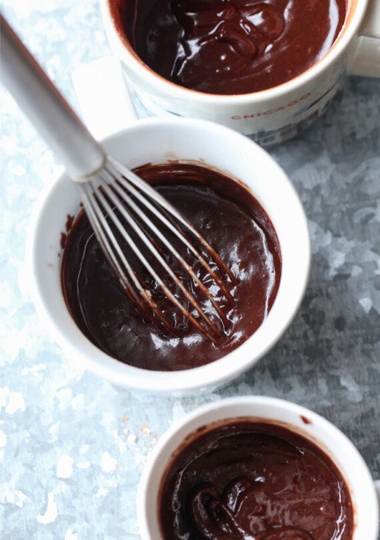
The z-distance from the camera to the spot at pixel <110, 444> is 18.0 inches.
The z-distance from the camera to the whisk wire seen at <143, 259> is 16.0 inches.
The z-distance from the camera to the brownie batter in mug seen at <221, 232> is 16.8 inches.
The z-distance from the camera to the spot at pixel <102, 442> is 18.0 inches.
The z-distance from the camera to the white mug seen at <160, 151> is 16.2 inches.
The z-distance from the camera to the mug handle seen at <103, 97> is 16.5 inches.
